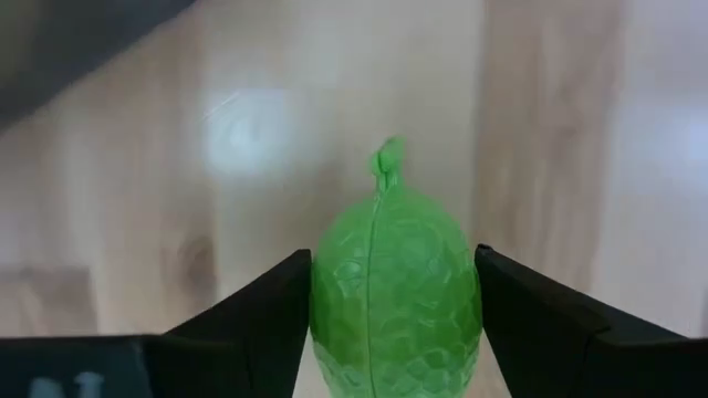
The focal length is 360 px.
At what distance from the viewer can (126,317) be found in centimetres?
12.3

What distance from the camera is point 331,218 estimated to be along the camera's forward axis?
118 millimetres

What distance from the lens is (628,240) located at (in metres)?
0.122

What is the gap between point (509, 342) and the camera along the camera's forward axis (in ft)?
0.272

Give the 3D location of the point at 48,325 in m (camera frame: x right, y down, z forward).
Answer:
(-0.107, 0.043, 0.123)

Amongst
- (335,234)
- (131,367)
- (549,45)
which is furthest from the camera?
(549,45)

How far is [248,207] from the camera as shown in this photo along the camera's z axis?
0.117 meters

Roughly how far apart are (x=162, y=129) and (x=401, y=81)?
0.077 metres

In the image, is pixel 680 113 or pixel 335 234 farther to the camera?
pixel 680 113

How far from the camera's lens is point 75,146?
0.113 m

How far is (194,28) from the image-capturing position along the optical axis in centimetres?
10.7

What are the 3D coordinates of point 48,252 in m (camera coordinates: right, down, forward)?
(-0.104, 0.017, 0.119)

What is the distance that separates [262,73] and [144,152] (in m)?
0.046

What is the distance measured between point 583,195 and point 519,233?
0.081 feet

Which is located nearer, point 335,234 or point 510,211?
point 335,234

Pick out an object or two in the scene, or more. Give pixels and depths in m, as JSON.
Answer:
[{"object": "green fruit", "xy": [395, 290], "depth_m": 0.078}]

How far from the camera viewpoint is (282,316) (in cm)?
7.6

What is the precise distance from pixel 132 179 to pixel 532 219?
0.132 meters
